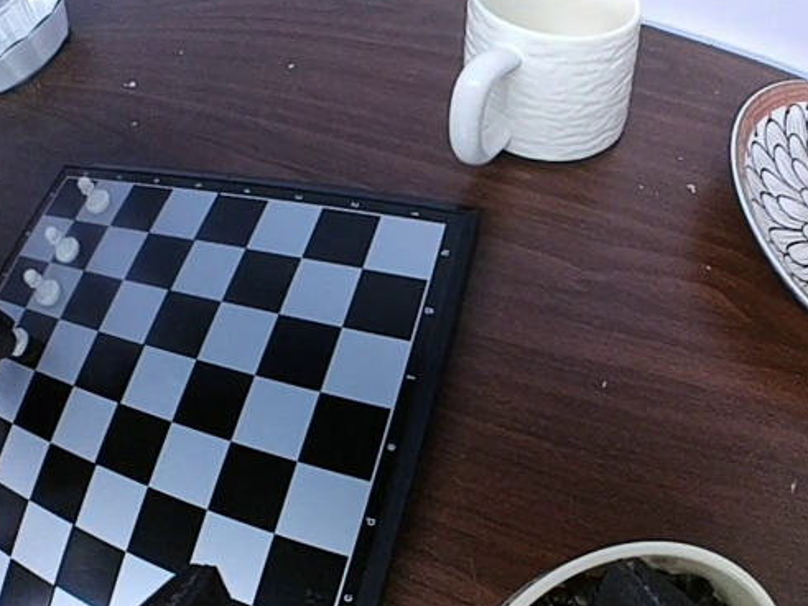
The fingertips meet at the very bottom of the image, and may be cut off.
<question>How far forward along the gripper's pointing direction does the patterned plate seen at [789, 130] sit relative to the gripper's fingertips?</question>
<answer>about 24.1 centimeters</answer>
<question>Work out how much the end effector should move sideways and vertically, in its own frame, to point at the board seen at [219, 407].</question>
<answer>8.4 centimeters left and 5.0 centimeters down</answer>
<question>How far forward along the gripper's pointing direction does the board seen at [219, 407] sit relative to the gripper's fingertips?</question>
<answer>about 13.3 centimeters</answer>
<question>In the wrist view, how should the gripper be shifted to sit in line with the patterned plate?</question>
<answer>24.0 centimeters right and 7.1 centimeters up</answer>
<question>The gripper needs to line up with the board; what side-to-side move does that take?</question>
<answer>8.4 centimeters left</answer>
